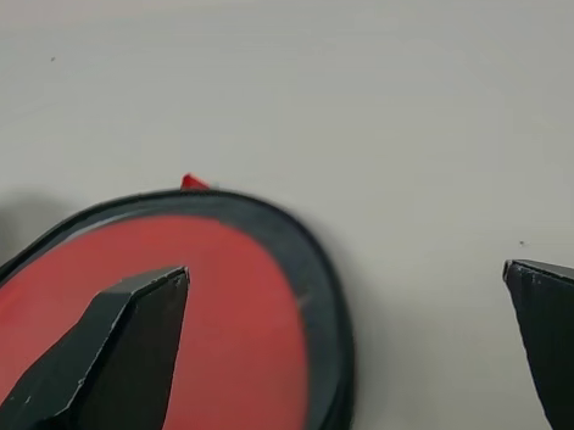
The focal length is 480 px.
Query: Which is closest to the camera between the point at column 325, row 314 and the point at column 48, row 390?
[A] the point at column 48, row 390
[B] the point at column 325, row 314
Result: [A]
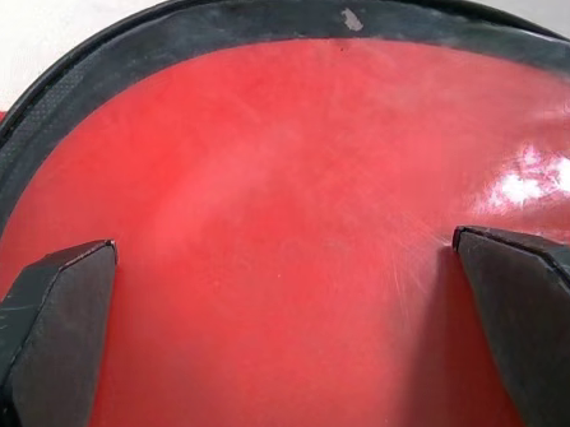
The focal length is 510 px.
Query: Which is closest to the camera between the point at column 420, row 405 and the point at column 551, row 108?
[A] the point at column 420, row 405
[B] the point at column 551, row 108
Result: [A]
